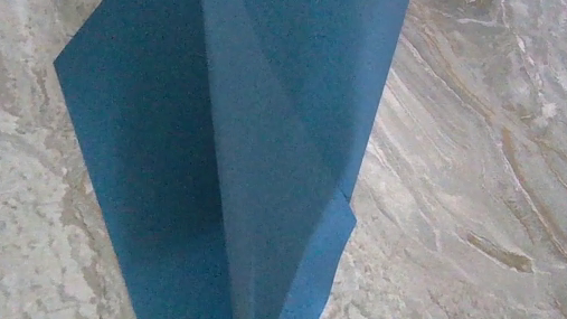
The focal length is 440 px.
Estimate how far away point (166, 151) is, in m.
0.123
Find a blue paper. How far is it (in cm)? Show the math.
Location: (223, 78)
Opposite edges: (75, 126), (351, 193)
Size in pixels = sqrt((351 - 75)^2 + (193 - 126)^2) = 284 px
Real size ≈ 8.2 cm
Distance from the camera = focal length * real size / size in pixels = 440 * 8.2 / 284 = 12.7 cm
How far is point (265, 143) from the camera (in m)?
0.128
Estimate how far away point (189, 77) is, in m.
0.133
